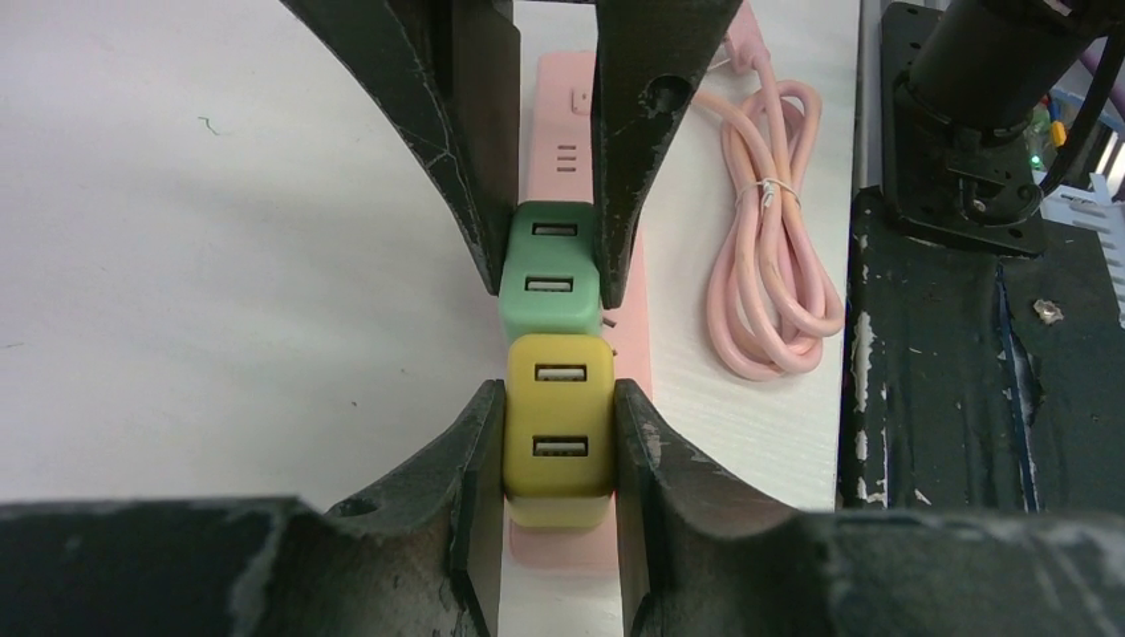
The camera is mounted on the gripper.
- Does the yellow plug at (560, 427) need to move down or up in the image so that it reaches the green plug at (555, 270)?
- Up.
- Is the green plug at (555, 270) too wide to fit in a gripper that opens to 5.9 cm? (yes/no)
- No.
